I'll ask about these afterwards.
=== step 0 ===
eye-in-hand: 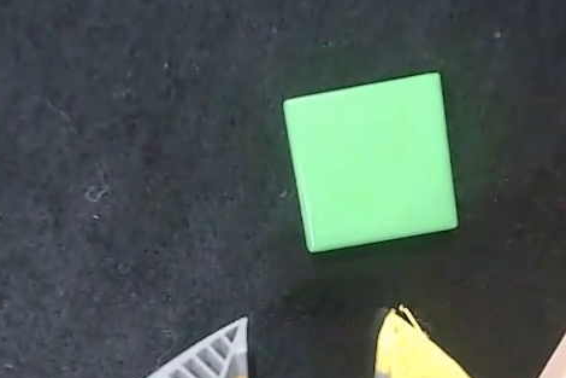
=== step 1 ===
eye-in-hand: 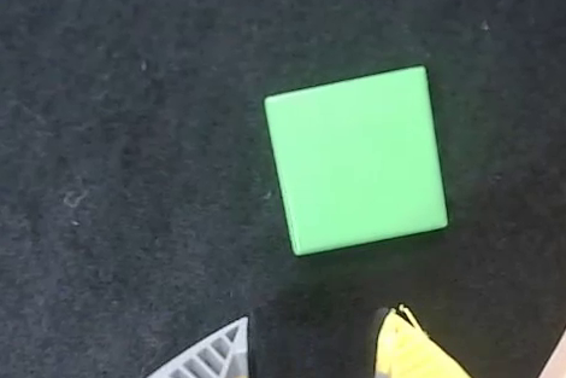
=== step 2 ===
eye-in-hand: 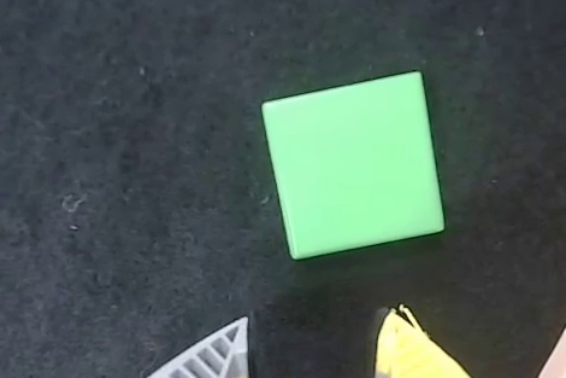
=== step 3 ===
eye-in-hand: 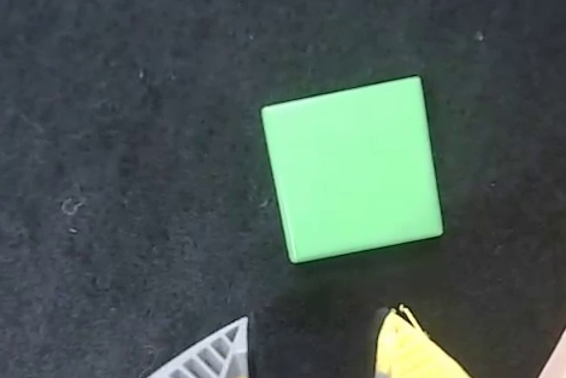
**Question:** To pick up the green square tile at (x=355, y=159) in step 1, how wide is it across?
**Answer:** Somewhere near 35 mm.

